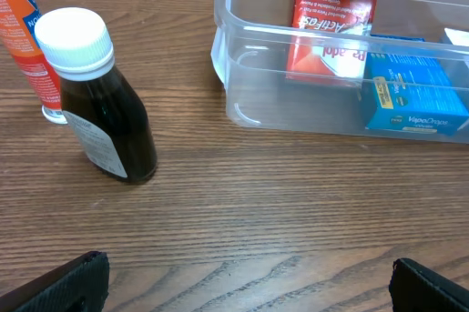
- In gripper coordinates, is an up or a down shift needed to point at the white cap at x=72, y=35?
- up
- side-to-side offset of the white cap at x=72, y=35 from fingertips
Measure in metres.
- 0.076 m to the left
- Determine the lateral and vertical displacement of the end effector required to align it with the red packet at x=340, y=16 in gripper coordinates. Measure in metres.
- 0.080 m to the right, 0.075 m up
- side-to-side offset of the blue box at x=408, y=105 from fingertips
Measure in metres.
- 0.128 m to the right
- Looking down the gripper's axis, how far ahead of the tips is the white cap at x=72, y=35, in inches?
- 2.7 in
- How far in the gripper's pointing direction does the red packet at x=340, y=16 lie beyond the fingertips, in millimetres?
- 217 mm
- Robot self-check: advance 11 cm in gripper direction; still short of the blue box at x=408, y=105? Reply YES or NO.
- YES
